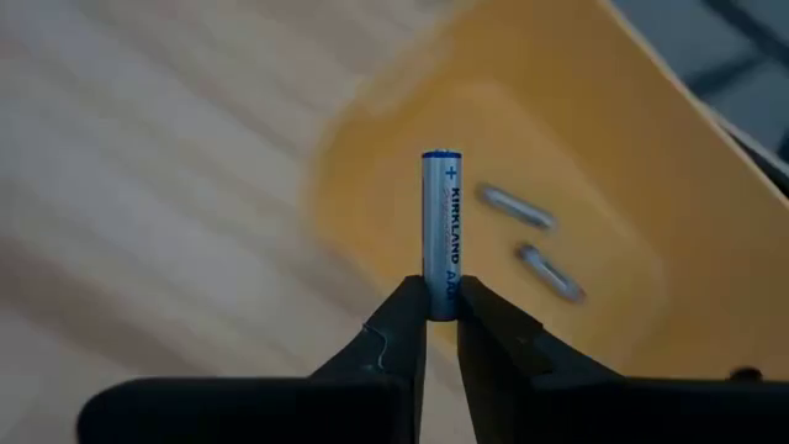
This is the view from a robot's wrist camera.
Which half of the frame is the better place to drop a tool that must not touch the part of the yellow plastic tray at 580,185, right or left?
Left.
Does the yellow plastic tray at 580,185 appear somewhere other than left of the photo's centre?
Yes.
